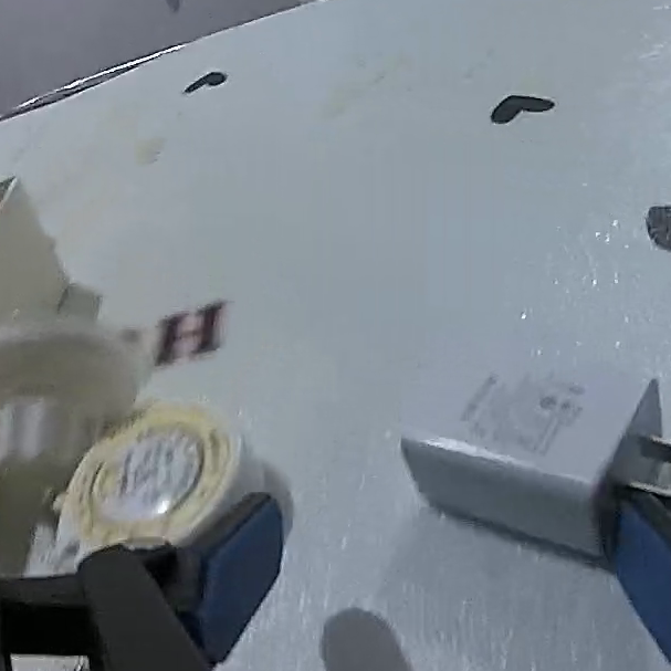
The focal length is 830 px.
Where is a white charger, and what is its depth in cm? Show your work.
Pixel: (520, 447)
Edges: (531, 538), (583, 367)
Apparent span = √((583 - 531)² + (538 - 367)²) = 179 px
Physical span ≈ 3.8 cm
Depth = focal length · physical span / apparent span = 830 · 3.8 / 179 = 17.6 cm
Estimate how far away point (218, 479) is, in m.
0.186
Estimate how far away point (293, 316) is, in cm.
26.1
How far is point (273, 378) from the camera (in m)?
0.238
